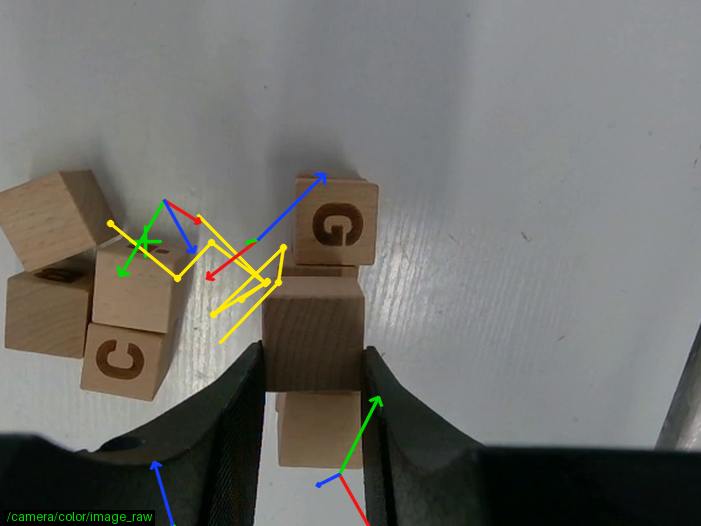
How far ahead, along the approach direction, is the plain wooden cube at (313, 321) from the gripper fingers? 0.7 centimetres or so.
